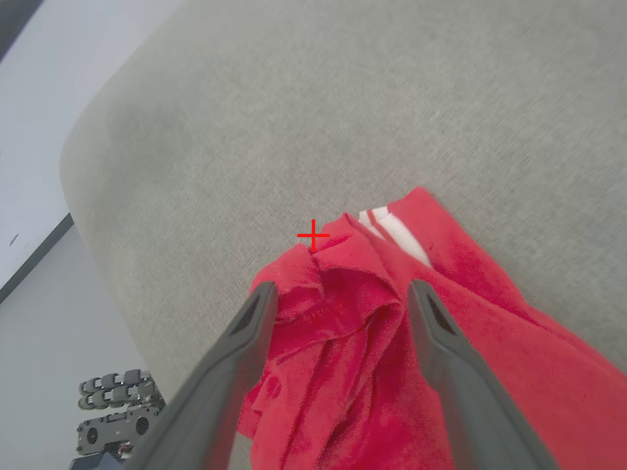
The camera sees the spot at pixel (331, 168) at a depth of 24.4 centimeters.
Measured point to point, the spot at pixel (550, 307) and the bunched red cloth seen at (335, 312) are 12.1 centimeters apart.
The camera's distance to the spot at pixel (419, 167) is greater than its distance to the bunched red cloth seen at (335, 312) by 8.2 centimeters.
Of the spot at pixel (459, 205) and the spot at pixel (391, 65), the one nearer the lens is the spot at pixel (459, 205).
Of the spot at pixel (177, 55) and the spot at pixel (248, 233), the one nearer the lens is the spot at pixel (248, 233).
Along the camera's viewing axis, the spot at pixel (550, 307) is 16.2 centimeters out.
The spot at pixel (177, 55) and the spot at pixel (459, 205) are 38.1 centimeters apart.
